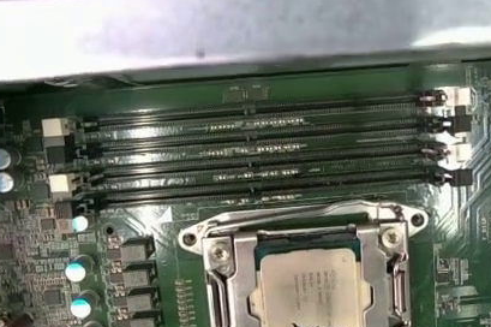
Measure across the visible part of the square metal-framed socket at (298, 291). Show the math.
Real size ~ 8.4 cm
Endpoints: (208, 300), (408, 282)
Size in the image = sqrt((408 - 208)**2 + (300 - 282)**2) = 201 px
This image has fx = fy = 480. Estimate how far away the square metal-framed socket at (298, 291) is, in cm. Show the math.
Distance from the camera = focal length * real size / size in the image = 480 * 8.4 / 201 = 20.1 cm
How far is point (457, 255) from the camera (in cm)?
20.5
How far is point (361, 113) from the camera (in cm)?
19.3
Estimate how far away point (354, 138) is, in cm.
19.4
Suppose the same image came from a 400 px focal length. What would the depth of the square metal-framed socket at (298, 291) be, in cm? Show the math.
Distance from the camera = focal length * real size / size in the image = 400 * 8.4 / 201 = 16.7 cm
